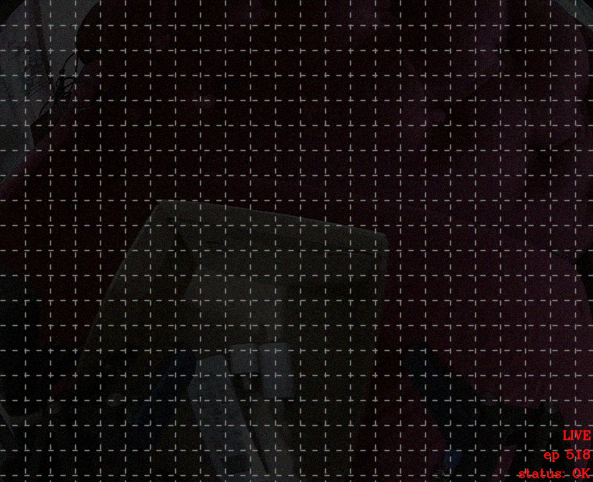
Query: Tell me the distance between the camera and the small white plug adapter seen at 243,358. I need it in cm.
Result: 22.2 cm.
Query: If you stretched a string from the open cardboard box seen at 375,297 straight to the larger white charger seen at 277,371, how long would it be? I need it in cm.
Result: 10.6 cm.
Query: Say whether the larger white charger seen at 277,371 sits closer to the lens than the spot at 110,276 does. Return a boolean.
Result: True
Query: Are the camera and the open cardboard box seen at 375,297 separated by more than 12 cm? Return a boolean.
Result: True
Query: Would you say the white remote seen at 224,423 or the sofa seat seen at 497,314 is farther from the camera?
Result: The sofa seat.
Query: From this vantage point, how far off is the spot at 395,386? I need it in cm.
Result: 22.3 cm.
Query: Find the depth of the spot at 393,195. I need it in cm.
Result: 39.0 cm.
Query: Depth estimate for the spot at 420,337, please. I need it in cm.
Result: 25.1 cm.
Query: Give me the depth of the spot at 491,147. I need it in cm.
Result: 28.2 cm.
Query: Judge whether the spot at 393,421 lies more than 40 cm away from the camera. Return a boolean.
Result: False
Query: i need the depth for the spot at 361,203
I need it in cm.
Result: 39.1 cm.
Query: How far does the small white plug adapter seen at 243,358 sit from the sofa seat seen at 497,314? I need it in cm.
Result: 31.5 cm.
